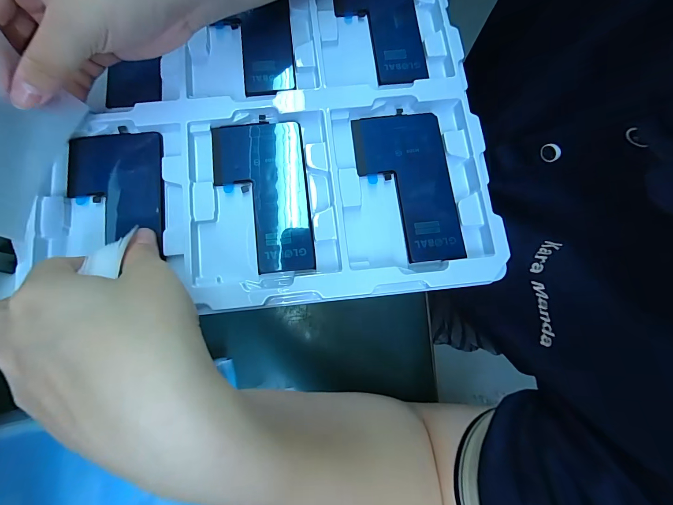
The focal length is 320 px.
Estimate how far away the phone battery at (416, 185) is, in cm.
22.8
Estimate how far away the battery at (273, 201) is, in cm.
22.2
